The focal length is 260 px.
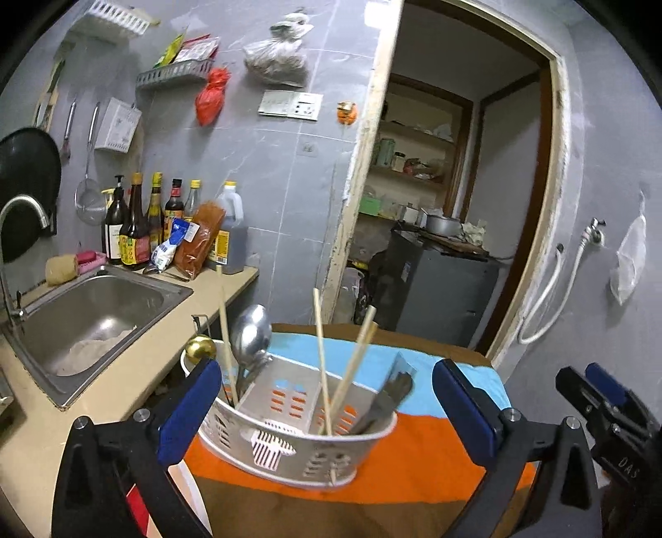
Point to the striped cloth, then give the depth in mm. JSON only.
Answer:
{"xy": [393, 468], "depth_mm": 251}

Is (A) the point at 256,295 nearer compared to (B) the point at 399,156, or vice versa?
(A) the point at 256,295

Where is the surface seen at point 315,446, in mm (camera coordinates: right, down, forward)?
(-9, 119, 166)

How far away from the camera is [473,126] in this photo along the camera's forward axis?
1.457 metres

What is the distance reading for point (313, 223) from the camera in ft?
2.324

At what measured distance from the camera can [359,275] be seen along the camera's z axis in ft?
5.892

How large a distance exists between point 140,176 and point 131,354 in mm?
478

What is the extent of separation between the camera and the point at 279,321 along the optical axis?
2.703 feet

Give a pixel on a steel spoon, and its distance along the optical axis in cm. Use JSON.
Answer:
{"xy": [250, 331], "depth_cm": 22.8}

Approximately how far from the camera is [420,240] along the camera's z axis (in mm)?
1267

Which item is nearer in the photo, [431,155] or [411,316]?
[411,316]

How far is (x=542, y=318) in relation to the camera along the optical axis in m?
0.722

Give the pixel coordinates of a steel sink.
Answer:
(83, 319)

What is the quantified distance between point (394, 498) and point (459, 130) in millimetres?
2212

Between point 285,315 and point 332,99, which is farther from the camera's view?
point 285,315

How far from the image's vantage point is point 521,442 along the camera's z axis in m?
0.048

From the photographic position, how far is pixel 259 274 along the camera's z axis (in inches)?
30.34

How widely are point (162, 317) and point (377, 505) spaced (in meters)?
0.479

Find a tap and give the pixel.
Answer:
(27,199)

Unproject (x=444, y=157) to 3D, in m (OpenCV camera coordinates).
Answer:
(0.968, -1.088, 1.757)

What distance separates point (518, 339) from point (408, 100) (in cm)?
193.6

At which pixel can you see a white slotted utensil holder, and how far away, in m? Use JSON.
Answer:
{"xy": [290, 439], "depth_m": 0.162}
